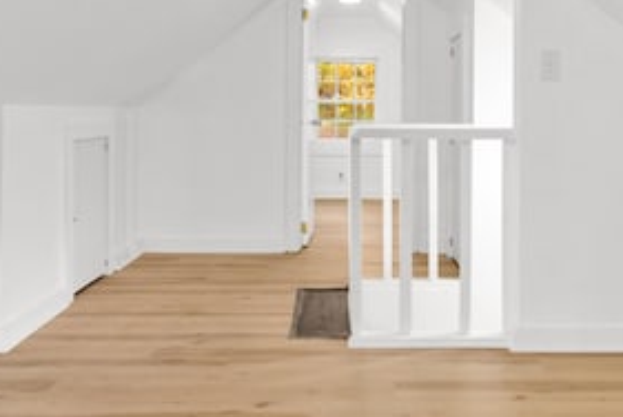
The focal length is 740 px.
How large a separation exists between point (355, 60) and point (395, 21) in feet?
3.17

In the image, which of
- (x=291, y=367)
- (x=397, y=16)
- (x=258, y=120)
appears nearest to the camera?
(x=291, y=367)

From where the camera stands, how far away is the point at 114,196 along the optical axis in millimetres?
4848

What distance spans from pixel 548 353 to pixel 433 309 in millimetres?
1175

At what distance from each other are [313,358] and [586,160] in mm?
1413

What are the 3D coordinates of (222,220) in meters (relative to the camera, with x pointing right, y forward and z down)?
(-0.64, 5.51, 0.08)

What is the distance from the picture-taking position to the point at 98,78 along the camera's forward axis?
3846mm

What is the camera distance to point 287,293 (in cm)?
428

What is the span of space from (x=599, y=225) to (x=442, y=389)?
3.28 feet

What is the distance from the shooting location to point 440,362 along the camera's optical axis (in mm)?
3090

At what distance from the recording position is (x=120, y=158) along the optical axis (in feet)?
16.5

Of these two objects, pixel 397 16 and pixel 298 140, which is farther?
pixel 397 16

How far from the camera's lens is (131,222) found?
5.31 meters

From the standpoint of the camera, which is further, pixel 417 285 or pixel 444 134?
pixel 417 285

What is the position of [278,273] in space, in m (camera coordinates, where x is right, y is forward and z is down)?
(-0.21, 4.80, 0.40)

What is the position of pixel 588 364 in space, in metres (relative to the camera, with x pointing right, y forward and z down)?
(1.12, 3.04, 0.62)

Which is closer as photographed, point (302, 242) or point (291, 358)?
point (291, 358)

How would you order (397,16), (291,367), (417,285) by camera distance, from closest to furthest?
(291,367) < (417,285) < (397,16)

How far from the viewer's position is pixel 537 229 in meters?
3.13

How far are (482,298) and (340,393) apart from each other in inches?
79.8

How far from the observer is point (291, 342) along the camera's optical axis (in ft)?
11.1

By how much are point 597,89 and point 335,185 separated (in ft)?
21.0

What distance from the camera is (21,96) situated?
316 cm
